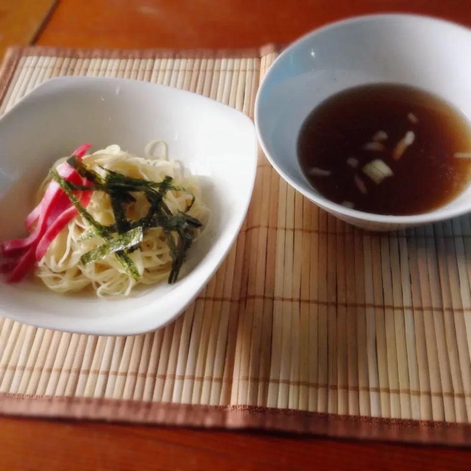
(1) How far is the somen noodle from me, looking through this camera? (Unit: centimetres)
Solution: 45.4 cm
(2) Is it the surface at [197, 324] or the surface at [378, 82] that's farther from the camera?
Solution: The surface at [378, 82]
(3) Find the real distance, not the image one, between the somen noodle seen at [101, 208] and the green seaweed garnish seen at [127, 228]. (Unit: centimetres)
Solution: 2.4 cm
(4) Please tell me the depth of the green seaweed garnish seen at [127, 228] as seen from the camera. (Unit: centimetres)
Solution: 44.7 cm
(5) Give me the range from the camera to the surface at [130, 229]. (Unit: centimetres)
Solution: 44.6 cm
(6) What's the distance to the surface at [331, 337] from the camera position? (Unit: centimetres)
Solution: 43.0 cm
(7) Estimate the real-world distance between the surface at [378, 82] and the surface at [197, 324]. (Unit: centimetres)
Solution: 23.6 cm
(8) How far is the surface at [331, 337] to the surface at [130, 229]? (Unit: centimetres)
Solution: 14.8 cm
